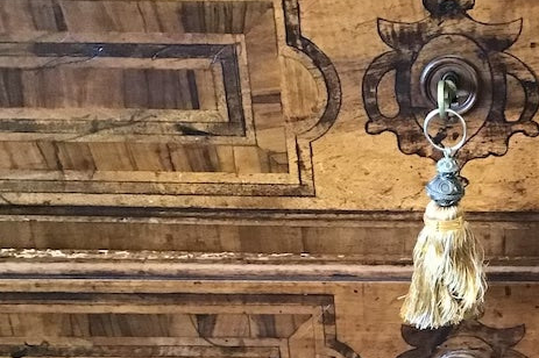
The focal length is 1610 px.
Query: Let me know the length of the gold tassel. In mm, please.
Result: 100
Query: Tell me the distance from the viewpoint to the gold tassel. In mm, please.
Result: 938
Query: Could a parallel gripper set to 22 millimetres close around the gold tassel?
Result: no
